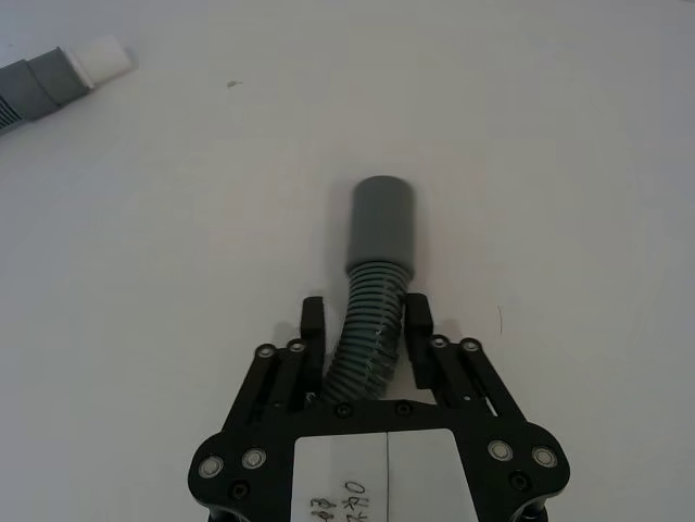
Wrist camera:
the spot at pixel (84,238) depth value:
0.224 m
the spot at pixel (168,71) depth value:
0.264 m
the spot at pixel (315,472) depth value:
0.101 m
